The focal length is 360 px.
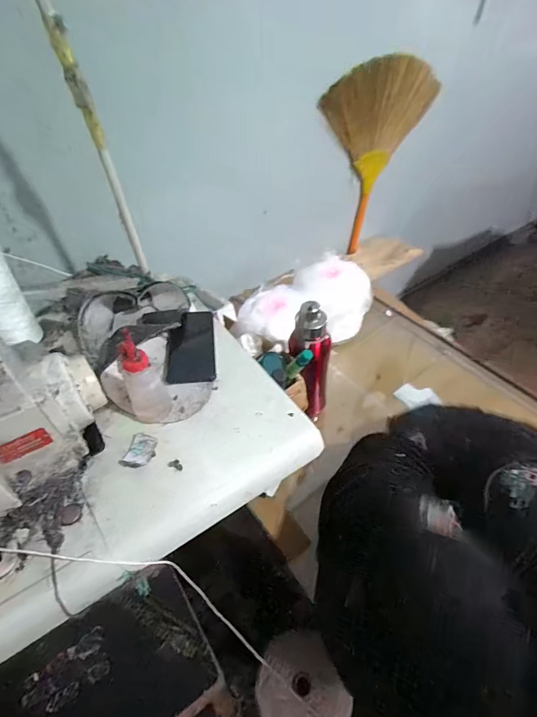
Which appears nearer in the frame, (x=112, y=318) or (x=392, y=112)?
(x=112, y=318)

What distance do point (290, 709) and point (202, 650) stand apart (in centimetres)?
48.3

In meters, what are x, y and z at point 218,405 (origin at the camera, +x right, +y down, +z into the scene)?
(-0.075, 0.071, 0.536)

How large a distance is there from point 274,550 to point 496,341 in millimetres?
1394

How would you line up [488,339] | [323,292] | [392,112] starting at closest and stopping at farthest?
[323,292] → [392,112] → [488,339]

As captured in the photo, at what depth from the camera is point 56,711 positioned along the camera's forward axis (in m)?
0.33

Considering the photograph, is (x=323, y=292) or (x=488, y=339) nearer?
(x=323, y=292)

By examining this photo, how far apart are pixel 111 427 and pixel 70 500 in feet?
0.37

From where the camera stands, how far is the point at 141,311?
26.19 inches

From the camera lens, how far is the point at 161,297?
2.357ft

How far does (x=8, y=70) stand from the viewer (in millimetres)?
620

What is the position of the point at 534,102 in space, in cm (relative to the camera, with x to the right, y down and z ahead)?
(116.2, -111.3, 168.0)

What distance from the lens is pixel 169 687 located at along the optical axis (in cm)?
33.9

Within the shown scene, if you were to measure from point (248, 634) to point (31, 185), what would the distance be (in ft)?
3.20

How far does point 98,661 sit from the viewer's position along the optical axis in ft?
1.16

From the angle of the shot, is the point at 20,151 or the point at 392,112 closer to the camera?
the point at 20,151

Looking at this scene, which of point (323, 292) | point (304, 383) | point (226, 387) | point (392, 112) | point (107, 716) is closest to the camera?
point (107, 716)

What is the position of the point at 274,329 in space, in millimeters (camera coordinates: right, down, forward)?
(11, -60, 783)

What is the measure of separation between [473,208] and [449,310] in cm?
55.1

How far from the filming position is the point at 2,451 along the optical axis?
0.38 m

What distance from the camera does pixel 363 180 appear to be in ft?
3.92

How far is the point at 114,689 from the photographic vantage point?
1.109ft

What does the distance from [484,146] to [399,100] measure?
97.0 centimetres
